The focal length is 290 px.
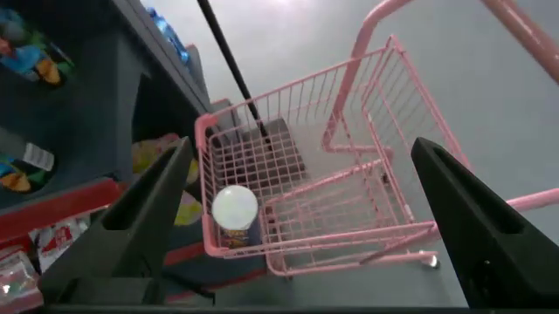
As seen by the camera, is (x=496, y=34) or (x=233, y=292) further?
(x=496, y=34)

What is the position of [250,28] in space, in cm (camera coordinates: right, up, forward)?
(-18.0, 84.1, 181.6)

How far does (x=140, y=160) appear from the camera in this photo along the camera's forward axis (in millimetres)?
681

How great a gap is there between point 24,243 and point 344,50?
162.4 centimetres

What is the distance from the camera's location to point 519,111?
1306 mm

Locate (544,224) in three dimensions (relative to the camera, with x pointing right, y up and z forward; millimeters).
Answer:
(1006, -246, 1074)

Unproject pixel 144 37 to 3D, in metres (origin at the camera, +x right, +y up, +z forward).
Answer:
(-0.257, 0.233, 0.542)

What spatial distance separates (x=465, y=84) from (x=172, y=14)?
1834 millimetres

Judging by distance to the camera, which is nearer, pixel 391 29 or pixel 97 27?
pixel 97 27

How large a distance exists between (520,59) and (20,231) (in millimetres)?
1945

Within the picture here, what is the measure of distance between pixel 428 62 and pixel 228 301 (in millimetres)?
1508

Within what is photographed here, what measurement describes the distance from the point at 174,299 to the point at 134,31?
1.01 meters

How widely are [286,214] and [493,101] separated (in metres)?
1.12

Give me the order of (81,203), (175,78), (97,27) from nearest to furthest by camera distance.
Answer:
(81,203) < (97,27) < (175,78)

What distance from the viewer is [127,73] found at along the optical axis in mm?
471

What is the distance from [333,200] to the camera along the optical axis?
1.23m

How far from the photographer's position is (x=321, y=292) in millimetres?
1130

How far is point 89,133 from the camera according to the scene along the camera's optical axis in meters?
0.40

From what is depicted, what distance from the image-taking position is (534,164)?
4.006ft

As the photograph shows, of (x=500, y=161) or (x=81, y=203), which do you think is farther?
(x=500, y=161)

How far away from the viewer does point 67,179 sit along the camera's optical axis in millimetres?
366

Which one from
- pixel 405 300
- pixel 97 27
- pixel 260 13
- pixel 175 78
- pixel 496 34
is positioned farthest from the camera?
pixel 260 13

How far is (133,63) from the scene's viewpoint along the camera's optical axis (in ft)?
1.66
